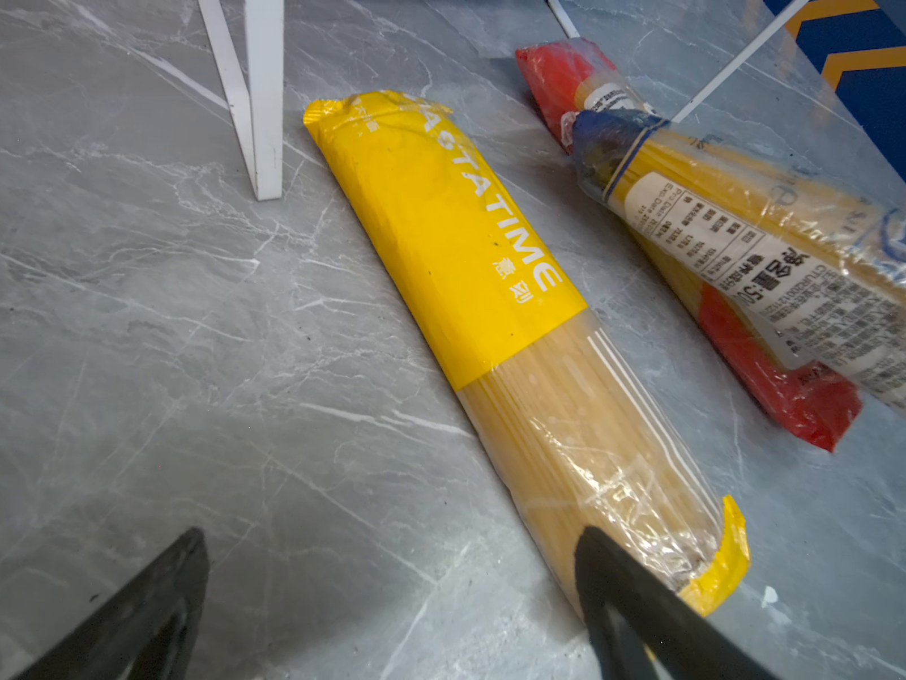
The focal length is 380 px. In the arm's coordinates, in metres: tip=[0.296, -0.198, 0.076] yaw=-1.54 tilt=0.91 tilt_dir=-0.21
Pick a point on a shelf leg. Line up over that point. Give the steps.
Shelf leg: at (259, 101)
Spot straight below the gripper: (351, 534)
Offset right in the picture ≈ -0.052 m
Offset up in the picture ≈ 0.140 m
Picture right, in the arm's axes = (cos(yaw), sin(yaw)) = (cos(-1.54), sin(-1.54)) = (0.031, -1.000)
Picture up, in the arm's axes = (-sin(yaw), cos(yaw)) = (1.000, 0.031)
Move = offset right · picture right + offset up · picture up = -0.052 · (0.031, -1.000) + 0.140 · (1.000, 0.031) = (0.138, 0.056) m
Goal = tip + move = (0.296, -0.198) + (0.138, 0.056) = (0.434, -0.142) m
Length of the move = √(0.138² + 0.056²) = 0.149 m
Lined up already (within 0.02 m)? 0.149 ≥ 0.02, so no
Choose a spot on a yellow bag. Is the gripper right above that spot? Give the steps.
Yellow bag: at (480, 264)
Spot straight below the gripper: (351, 534)
Offset right in the picture ≈ 0.049 m
Offset up in the picture ≈ 0.106 m
Picture right, in the arm's axes = (cos(yaw), sin(yaw)) = (cos(-1.54), sin(-1.54)) = (0.031, -1.000)
Picture up, in the arm's axes = (-sin(yaw), cos(yaw)) = (1.000, 0.031)
Move = offset right · picture right + offset up · picture up = 0.049 · (0.031, -1.000) + 0.106 · (1.000, 0.031) = (0.108, -0.046) m
Goal = tip + move = (0.296, -0.198) + (0.108, -0.046) = (0.404, -0.244) m
Length of the move = √(0.108² + (-0.046)²) = 0.117 m
Lined up (within 0.02 m)? 0.117 ≥ 0.02, so no
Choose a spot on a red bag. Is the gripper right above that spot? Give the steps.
Red bag: at (804, 399)
Spot straight below the gripper: (351, 534)
Offset right in the picture ≈ 0.248 m
Offset up in the picture ≈ 0.059 m
Picture right, in the arm's axes = (cos(yaw), sin(yaw)) = (cos(-1.54), sin(-1.54)) = (0.031, -1.000)
Picture up, in the arm's axes = (-sin(yaw), cos(yaw)) = (1.000, 0.031)
Move = offset right · picture right + offset up · picture up = 0.248 · (0.031, -1.000) + 0.059 · (1.000, 0.031) = (0.067, -0.246) m
Goal = tip + move = (0.296, -0.198) + (0.067, -0.246) = (0.363, -0.444) m
Length of the move = √(0.067² + (-0.246)²) = 0.255 m
Lined up (within 0.02 m)? 0.255 ≥ 0.02, so no
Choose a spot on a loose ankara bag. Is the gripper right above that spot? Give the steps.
Loose ankara bag: at (745, 234)
Spot straight below the gripper: (351, 534)
Offset right in the picture ≈ 0.165 m
Offset up in the picture ≈ 0.117 m
Picture right, in the arm's axes = (cos(yaw), sin(yaw)) = (cos(-1.54), sin(-1.54)) = (0.031, -1.000)
Picture up, in the arm's axes = (-sin(yaw), cos(yaw)) = (1.000, 0.031)
Move = offset right · picture right + offset up · picture up = 0.165 · (0.031, -1.000) + 0.117 · (1.000, 0.031) = (0.122, -0.161) m
Goal = tip + move = (0.296, -0.198) + (0.122, -0.161) = (0.418, -0.359) m
Length of the move = √(0.122² + (-0.161)²) = 0.202 m
Lined up (within 0.02 m)? 0.202 ≥ 0.02, so no
